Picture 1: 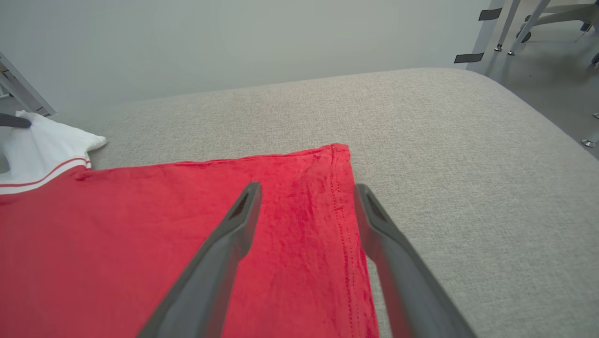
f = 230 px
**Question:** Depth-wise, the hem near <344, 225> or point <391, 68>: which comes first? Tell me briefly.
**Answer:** The hem near <344, 225>, I think.

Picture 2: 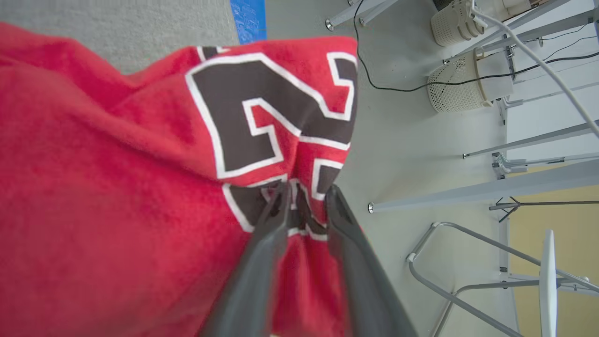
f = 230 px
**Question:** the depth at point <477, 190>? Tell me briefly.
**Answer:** Its depth is about 53.4 cm.

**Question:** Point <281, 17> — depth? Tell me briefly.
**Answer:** About 74.8 cm.

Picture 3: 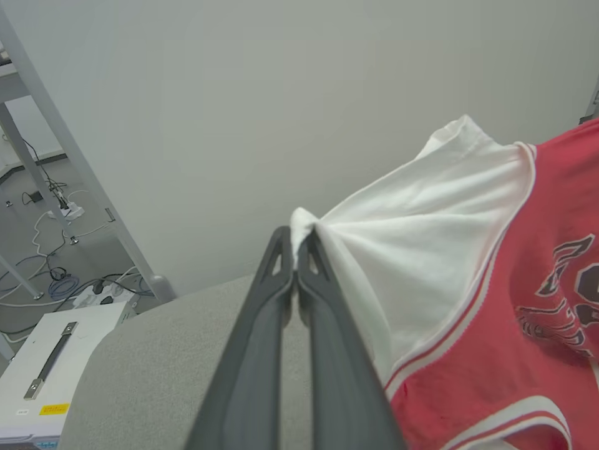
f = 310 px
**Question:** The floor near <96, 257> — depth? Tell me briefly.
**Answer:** I'd say 131.2 cm.

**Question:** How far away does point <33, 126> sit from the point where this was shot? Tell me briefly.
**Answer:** 234.0 cm.

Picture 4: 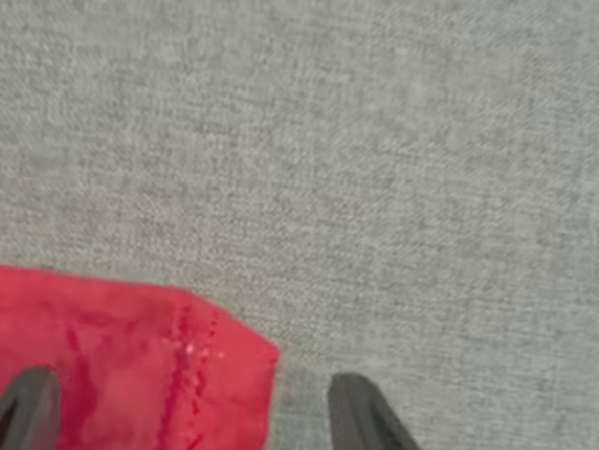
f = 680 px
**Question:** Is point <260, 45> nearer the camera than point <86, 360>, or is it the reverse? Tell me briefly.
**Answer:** Point <86, 360>, by the look of it.

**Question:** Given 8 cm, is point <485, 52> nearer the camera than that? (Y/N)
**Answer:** N

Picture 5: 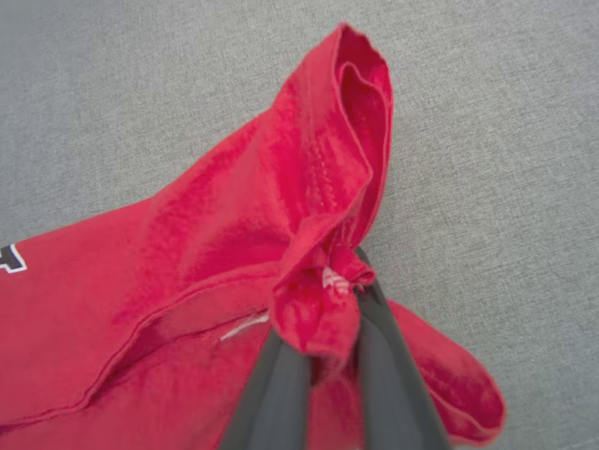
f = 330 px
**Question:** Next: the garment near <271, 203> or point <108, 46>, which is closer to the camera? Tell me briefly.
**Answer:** The garment near <271, 203> is closer.

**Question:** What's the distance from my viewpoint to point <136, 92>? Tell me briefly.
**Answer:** I'd estimate 21.3 cm.

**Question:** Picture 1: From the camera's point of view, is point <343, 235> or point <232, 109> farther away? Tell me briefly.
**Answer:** point <232, 109>

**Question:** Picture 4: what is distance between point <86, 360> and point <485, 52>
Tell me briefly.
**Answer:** Roughly 9.7 cm in a straight line.

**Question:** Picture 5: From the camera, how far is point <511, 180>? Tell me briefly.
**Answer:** Maybe 15.5 cm.

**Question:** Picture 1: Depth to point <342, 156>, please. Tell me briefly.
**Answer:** It's 21.0 cm away.

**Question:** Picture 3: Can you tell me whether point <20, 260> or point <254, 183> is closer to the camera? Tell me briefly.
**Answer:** Point <254, 183> is nearer the lens.

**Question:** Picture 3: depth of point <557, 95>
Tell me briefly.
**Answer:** 71.8 cm from the camera.

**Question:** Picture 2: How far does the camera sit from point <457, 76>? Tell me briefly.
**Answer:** 118.3 cm from the camera.

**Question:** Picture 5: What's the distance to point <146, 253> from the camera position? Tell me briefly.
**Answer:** Maybe 16.7 cm.

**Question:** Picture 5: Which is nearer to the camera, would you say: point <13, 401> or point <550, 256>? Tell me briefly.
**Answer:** Point <550, 256> is the nearer one.

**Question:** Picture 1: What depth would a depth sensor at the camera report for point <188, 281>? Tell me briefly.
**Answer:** Roughly 5.9 cm.

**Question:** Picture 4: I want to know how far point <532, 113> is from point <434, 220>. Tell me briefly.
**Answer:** approx 3.0 cm

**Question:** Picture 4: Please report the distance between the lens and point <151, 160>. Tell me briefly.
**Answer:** Depth: 12.0 cm.

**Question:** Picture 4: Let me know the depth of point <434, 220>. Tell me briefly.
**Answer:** About 13.5 cm.

